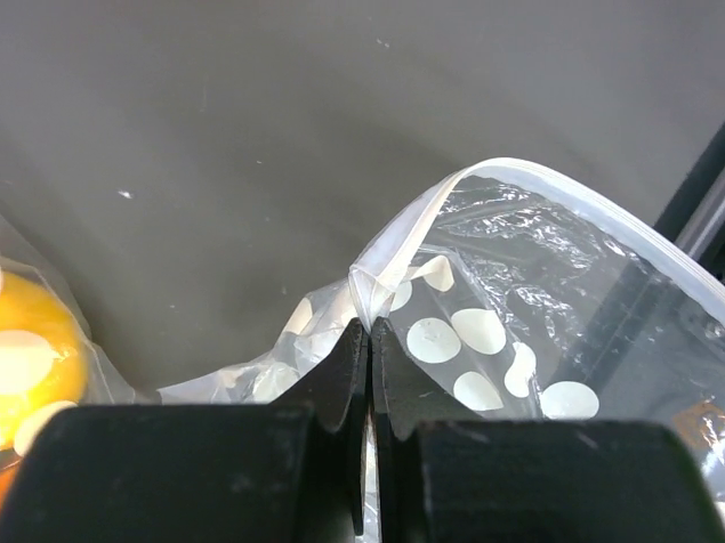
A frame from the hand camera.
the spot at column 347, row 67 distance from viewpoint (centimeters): 27.8
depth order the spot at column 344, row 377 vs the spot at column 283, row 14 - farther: spot at column 283, row 14
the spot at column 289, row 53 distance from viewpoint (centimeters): 27.1
